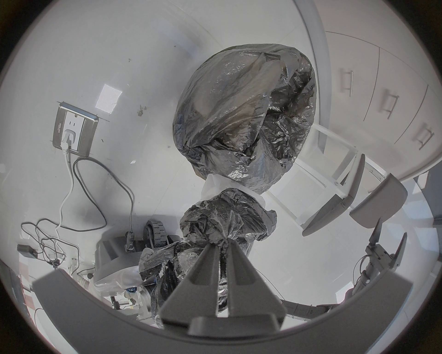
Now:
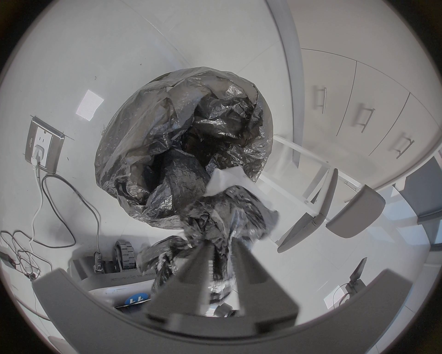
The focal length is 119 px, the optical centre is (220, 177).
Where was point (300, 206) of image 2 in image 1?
[329, 187]
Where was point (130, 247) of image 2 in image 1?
[162, 226]
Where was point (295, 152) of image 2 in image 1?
[321, 136]
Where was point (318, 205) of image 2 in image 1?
[347, 187]
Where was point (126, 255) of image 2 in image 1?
[158, 234]
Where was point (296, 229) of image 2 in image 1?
[323, 211]
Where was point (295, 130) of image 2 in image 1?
[322, 112]
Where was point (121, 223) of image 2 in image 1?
[154, 203]
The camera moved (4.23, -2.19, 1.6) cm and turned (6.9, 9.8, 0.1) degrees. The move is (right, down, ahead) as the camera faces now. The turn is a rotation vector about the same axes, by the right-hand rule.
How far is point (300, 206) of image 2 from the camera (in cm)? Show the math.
Same point in image 1: (329, 187)
Lens distortion: too large to triangulate
Estimated depth ≈ 33.7 cm
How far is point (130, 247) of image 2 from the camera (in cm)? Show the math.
Same point in image 1: (162, 226)
Lens distortion: too large to triangulate
Estimated depth ≈ 37.0 cm
